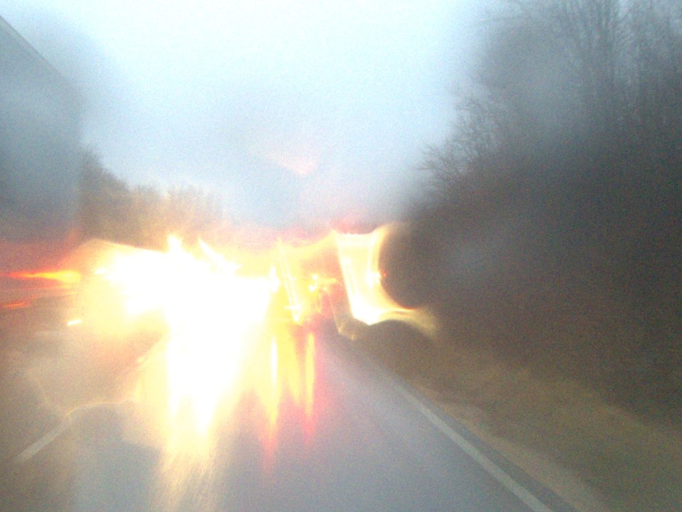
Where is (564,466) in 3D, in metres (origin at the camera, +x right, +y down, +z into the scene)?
(1.88, 1.69, 8.20)

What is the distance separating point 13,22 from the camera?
32.9ft

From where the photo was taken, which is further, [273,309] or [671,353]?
[273,309]

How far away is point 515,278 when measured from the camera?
29.9m

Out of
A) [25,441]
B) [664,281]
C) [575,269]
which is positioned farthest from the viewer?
[575,269]

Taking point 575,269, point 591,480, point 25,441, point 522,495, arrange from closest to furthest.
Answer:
1. point 522,495
2. point 591,480
3. point 25,441
4. point 575,269

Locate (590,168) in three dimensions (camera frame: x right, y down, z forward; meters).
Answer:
(7.17, -2.38, 28.16)

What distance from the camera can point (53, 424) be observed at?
9325 mm

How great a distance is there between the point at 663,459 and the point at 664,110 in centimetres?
1565

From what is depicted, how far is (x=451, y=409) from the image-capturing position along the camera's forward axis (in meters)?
11.6

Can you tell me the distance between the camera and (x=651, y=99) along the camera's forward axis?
2182 centimetres

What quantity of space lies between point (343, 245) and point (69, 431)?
64539mm

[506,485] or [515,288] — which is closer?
[506,485]

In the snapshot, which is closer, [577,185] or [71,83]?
[71,83]

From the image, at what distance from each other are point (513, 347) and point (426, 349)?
6771mm

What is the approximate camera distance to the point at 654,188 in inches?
847

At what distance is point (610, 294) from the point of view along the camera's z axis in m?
21.3

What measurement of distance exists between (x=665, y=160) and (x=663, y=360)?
19.5 feet

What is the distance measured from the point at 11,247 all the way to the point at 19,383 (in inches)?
63.7

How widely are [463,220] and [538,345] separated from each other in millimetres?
13556

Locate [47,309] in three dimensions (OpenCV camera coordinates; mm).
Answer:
(-3754, 646, 12123)

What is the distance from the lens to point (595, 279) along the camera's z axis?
2174 cm

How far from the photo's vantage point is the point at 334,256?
73.6 meters
